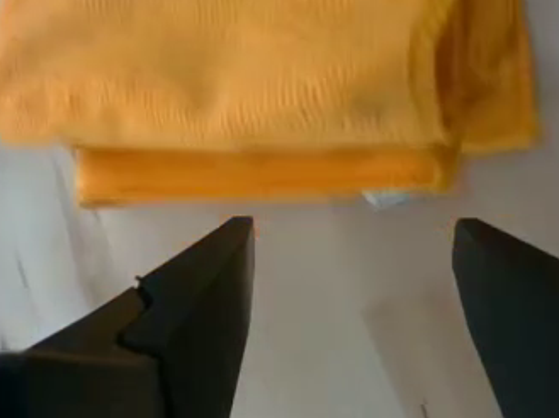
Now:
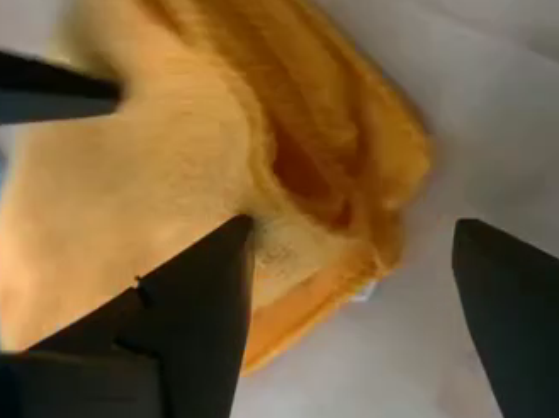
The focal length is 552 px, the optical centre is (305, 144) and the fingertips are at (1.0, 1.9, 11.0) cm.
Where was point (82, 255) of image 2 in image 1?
[148, 6]
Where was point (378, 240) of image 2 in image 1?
[443, 164]
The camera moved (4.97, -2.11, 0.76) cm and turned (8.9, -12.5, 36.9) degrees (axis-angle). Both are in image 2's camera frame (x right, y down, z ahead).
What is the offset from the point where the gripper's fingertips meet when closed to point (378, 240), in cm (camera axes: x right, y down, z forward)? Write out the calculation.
In image 1: (443, 164)
Lens distortion: small
Corrected for the turn = (443, 164) rotated by (-8.9, 12.5, -36.9) degrees = (584, 115)
Parallax in x = 584 − 378 = 206 px
Pixels from centre = 584 − 305 = 279 px
Depth = (focal length × move right − pixels from centre × move ahead) / parallax = (552 × 4.97 − 279 × 0.76) / 206 = (2743.44 − 212.04) / 206 = 2531.4 / 206 = 12.3 cm
Right of the camera = (x − centre x) × depth / focal length = (378 − 305) × 12.3 / 552 = 1.6 cm
Down from the camera = (y − centre y) × depth / focal length = (240 − 144) × 12.3 / 552 = 2.1 cm
Offset = (right, down, depth) − fingertips = (1.6, 2.1, 12.3) − (1.0, 1.9, 11.0) = (0.6, 0.2, 1.3) cm
Between the fingers? maybe
